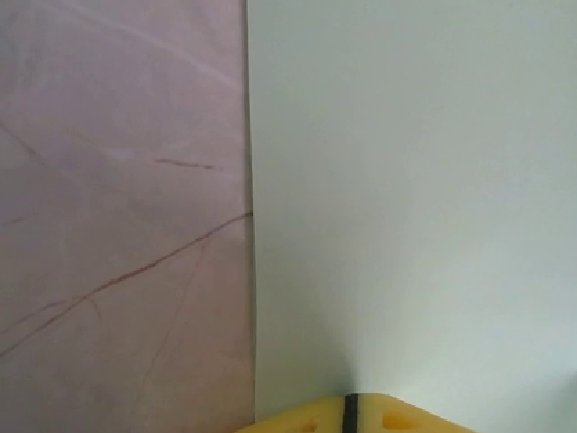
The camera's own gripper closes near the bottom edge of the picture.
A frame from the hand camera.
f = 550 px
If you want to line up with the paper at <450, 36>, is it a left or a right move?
right
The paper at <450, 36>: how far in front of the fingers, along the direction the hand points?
0.6in
